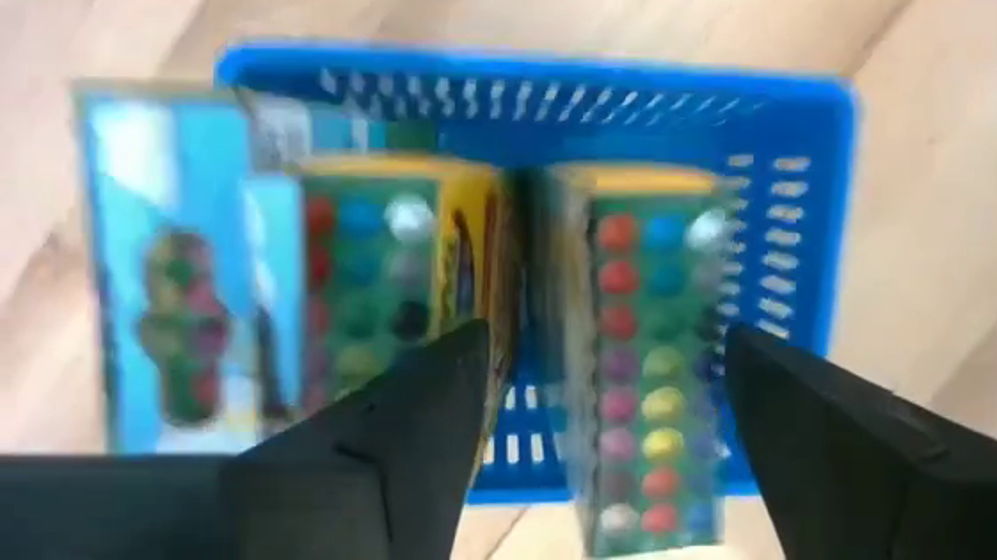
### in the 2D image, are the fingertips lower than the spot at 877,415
nope

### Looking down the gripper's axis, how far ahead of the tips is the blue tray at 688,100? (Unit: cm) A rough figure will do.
6 centimetres

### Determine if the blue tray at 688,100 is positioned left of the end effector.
nope

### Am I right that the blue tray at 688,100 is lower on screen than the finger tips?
nope

